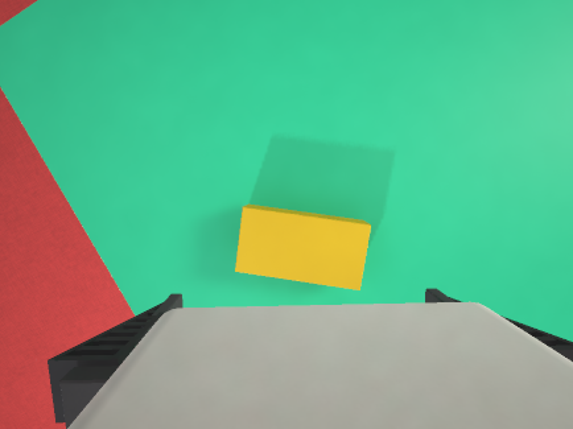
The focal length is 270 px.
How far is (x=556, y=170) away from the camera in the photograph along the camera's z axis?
0.690ft

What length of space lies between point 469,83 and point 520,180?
0.08 metres

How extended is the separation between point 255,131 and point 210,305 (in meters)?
0.15

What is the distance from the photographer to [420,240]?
0.22 metres

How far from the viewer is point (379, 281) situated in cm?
22.6

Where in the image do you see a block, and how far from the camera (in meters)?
[303,246], 0.199 meters

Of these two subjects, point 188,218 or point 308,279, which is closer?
point 308,279

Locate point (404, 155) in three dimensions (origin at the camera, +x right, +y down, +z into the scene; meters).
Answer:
(0.091, -0.046, 0.213)

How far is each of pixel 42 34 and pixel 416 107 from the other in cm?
30.0

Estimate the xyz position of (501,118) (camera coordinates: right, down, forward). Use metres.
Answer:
(0.160, -0.072, 0.207)

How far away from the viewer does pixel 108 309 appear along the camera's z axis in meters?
1.23

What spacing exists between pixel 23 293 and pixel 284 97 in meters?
1.65

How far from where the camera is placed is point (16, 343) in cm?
126.5

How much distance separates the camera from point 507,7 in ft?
0.65

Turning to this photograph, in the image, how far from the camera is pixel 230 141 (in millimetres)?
216

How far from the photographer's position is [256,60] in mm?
208
